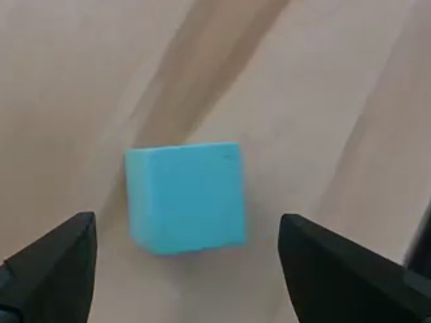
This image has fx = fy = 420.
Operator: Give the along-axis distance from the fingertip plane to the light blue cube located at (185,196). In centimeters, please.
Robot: 1.6 cm
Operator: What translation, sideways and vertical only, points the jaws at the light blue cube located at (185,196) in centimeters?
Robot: left: 0.3 cm; up: 0.4 cm
